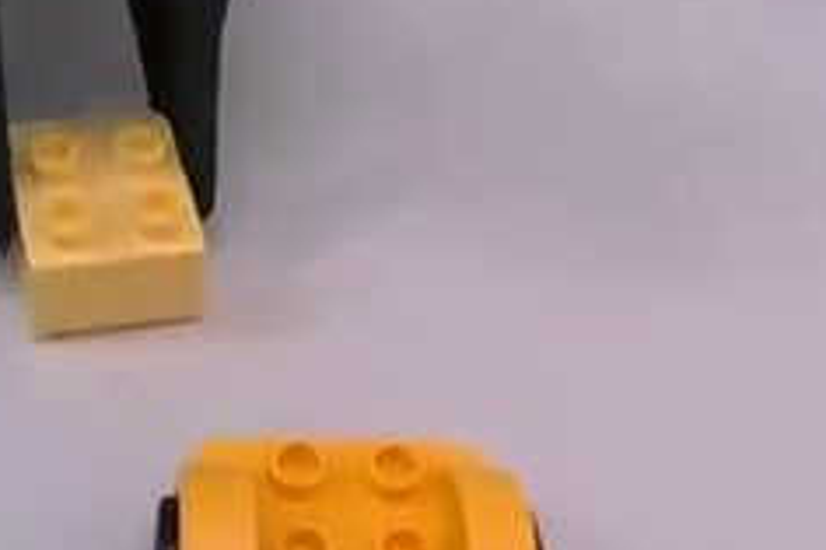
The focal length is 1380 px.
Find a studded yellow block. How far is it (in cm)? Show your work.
Pixel: (103, 204)
Endpoints: (100, 121), (119, 327)
Span in pixels = √((119 − 100)² + (327 − 121)²) = 207 px
Physical span ≈ 3.8 cm
Distance from the camera = focal length × physical span ÷ span in pixels = 1380 × 3.8 ÷ 207 = 25.3 cm
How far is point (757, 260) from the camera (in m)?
0.306
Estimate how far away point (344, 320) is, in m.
0.273
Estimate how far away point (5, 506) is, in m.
0.235
